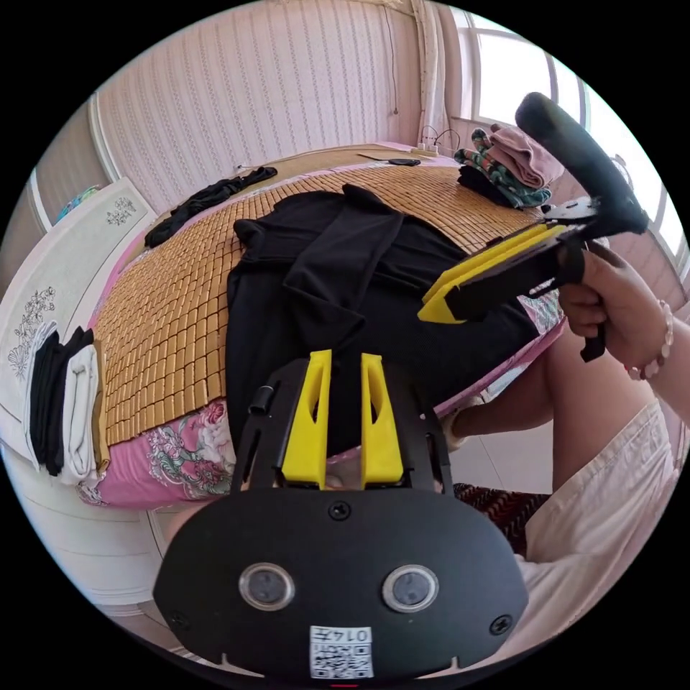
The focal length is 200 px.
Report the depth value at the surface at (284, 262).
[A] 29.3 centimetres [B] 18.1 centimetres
[A]
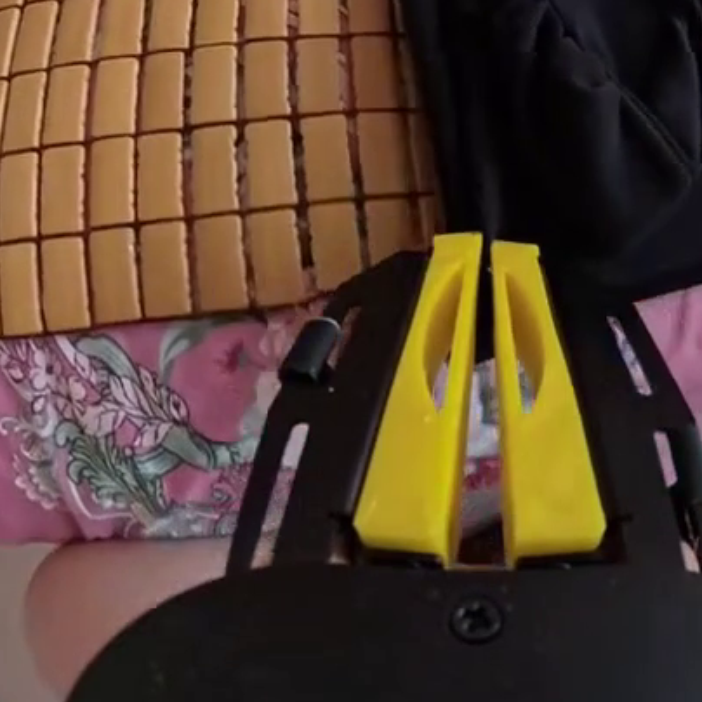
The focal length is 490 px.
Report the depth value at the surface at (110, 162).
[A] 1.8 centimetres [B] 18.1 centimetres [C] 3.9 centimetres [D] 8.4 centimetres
[B]
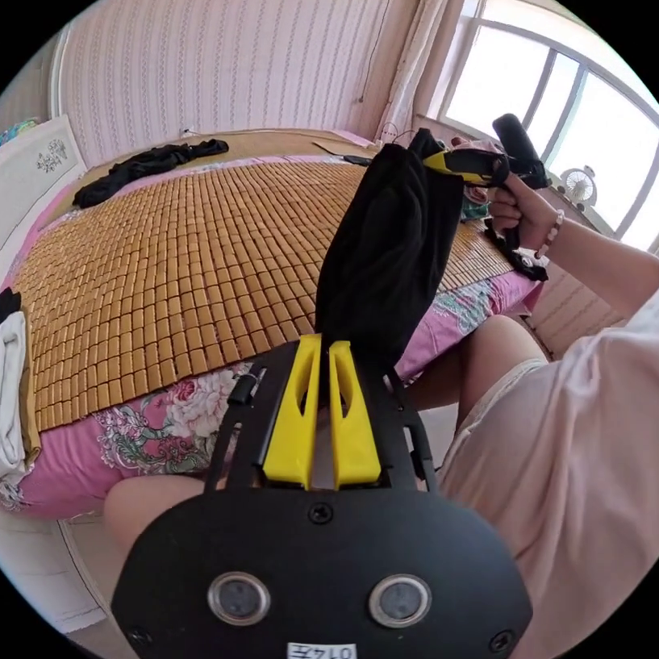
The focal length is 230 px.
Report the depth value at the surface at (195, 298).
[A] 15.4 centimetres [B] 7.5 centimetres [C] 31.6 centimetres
[C]
